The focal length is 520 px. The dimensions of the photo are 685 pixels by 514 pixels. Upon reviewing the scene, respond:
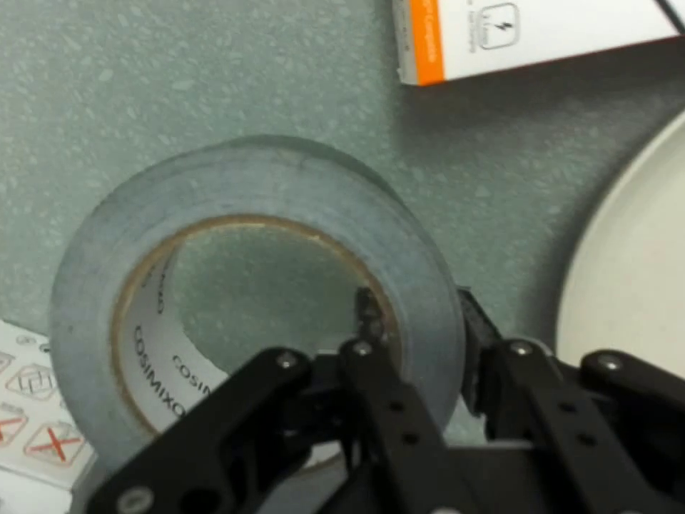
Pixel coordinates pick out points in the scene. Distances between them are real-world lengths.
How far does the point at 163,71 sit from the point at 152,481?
20.2 cm

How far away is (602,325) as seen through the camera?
10.92 inches

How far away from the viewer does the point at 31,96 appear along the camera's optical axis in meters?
0.24

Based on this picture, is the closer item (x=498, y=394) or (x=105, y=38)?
(x=498, y=394)

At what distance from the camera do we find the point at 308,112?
0.24 m

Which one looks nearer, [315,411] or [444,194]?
[315,411]

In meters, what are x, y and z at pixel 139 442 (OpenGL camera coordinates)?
(-0.061, -0.056, -0.155)

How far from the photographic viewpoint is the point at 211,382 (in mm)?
191

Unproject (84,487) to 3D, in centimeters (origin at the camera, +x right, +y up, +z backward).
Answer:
(-11.0, -9.8, -21.8)

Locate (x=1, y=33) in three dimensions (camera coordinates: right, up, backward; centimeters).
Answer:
(-15.4, 10.1, -22.9)

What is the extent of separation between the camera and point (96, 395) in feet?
0.49

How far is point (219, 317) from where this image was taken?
27.9cm

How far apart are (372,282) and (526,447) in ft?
0.19

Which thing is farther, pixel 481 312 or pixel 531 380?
pixel 481 312

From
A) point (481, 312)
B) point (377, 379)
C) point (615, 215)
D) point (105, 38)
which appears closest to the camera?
point (377, 379)

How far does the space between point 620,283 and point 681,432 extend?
181 mm

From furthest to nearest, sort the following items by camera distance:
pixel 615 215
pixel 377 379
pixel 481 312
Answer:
pixel 615 215 > pixel 481 312 > pixel 377 379

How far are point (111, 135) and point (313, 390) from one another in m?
0.19

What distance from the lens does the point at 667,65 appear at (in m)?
0.24

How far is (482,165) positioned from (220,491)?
8.19 inches

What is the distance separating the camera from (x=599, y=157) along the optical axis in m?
0.26

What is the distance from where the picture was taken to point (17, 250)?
0.27m

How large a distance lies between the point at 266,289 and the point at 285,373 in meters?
0.16
